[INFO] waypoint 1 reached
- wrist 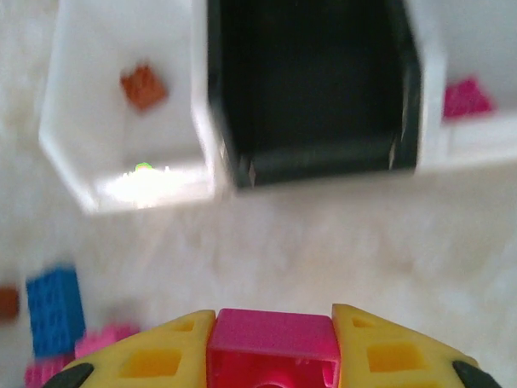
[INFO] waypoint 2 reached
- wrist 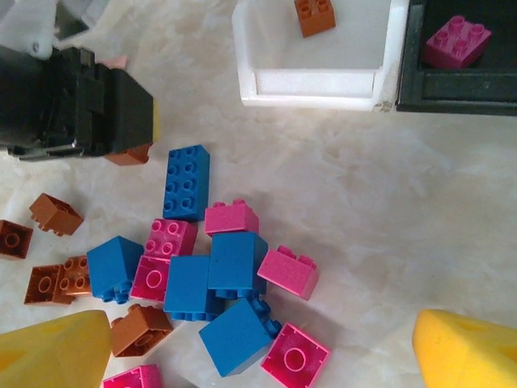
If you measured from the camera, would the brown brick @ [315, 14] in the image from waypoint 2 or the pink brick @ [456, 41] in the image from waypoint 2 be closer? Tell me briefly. Going with the pink brick.
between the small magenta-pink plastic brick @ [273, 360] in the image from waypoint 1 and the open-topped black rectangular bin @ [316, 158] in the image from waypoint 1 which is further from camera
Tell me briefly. The open-topped black rectangular bin.
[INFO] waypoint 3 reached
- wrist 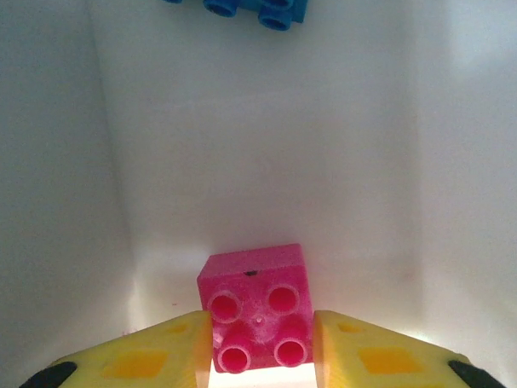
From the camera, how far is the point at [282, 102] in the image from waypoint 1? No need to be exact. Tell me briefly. About 11 inches from the camera.
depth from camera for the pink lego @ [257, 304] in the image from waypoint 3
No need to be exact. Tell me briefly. 4 inches.
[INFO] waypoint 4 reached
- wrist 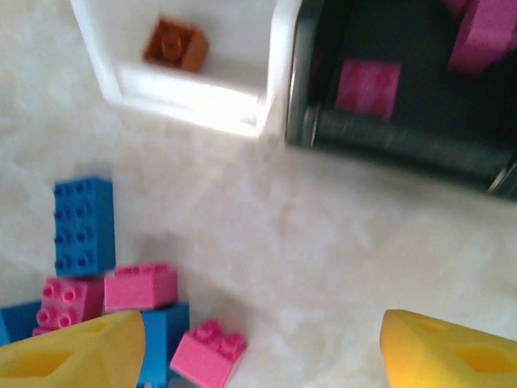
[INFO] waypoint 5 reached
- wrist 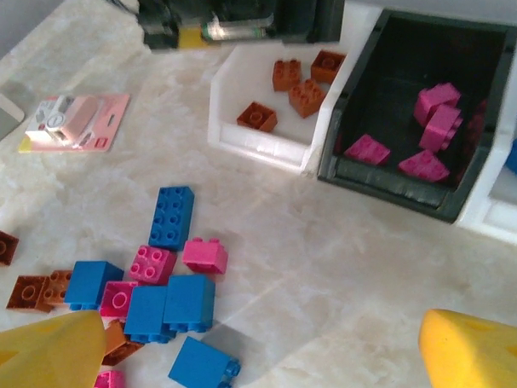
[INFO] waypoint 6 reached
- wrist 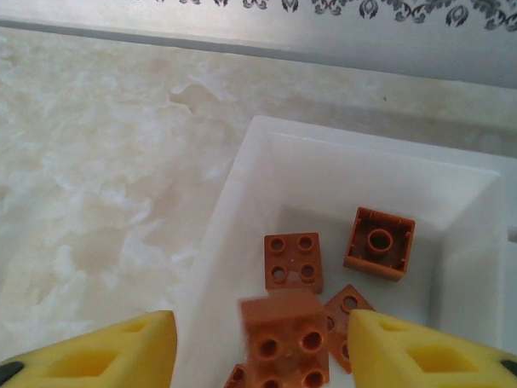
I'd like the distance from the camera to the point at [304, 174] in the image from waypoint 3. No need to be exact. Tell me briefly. That's 4 inches.
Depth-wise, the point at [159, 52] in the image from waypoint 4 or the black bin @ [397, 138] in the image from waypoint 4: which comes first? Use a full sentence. The black bin @ [397, 138] in the image from waypoint 4 is closer.
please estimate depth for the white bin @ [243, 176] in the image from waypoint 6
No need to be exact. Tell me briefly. About 6 inches from the camera.
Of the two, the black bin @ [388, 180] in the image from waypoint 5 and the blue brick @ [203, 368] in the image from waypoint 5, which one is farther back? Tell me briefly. My answer is the black bin.
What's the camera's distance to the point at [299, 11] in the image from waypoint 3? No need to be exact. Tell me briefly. I'd estimate 4 inches.
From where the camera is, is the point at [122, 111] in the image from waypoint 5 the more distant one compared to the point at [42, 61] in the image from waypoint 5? no
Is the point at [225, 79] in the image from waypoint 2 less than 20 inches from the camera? yes
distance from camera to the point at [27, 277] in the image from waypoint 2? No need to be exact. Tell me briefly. About 12 inches from the camera.
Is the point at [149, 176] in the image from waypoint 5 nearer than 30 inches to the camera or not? yes
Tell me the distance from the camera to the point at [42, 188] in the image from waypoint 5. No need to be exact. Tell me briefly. Depth: 16 inches.
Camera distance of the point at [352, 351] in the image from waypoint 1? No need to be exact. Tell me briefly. I'd estimate 3 inches.
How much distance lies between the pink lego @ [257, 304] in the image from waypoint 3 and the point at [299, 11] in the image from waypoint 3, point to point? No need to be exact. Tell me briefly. About 3 inches apart.
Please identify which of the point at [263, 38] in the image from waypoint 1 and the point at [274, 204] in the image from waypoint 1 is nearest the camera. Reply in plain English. Going with the point at [274, 204] in the image from waypoint 1.
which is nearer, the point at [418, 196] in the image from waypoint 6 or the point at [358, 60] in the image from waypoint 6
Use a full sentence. That would be the point at [418, 196] in the image from waypoint 6.
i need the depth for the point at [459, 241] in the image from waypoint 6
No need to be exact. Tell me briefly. Around 6 inches.
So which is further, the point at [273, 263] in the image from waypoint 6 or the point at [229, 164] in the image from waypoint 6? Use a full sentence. The point at [229, 164] in the image from waypoint 6 is farther.
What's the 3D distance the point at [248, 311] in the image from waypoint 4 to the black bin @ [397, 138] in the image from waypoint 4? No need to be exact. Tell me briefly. I'd say 5 inches.
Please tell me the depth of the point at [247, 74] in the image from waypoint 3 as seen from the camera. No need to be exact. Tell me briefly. Maybe 4 inches.
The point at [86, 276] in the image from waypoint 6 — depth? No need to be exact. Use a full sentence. The camera is 9 inches from the point at [86, 276] in the image from waypoint 6.
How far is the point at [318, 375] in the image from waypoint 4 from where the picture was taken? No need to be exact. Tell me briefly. It's roughly 8 inches from the lens.
